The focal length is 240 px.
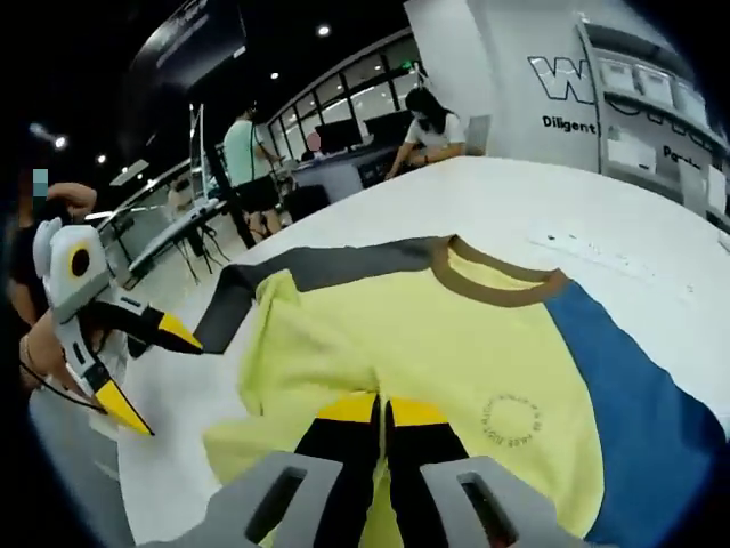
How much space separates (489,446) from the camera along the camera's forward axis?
3.83 inches

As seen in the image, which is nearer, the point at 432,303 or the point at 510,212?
the point at 432,303

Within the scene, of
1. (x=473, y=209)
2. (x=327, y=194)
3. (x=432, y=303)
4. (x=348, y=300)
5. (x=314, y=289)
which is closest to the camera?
(x=432, y=303)

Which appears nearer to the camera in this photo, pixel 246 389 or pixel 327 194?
pixel 246 389

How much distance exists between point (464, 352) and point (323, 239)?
1.007 ft

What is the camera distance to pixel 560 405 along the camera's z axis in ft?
0.323

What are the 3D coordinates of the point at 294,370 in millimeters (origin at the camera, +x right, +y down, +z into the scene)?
(-52, 53, 138)

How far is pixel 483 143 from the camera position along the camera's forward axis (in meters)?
1.441

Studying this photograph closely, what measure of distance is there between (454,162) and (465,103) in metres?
1.612

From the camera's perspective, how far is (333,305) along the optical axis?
0.232m

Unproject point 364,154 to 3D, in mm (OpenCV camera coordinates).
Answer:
(-114, -1148, 1878)

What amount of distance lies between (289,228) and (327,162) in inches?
75.97

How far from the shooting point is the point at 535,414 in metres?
0.102

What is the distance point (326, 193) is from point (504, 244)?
2258 mm

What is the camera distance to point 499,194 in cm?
39.8

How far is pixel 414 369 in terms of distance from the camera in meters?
0.154

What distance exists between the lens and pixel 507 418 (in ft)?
0.351

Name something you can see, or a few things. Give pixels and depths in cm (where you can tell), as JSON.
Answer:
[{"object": "white strip", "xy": [593, 254]}, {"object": "yellow shirt", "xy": [457, 332], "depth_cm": 16.8}]
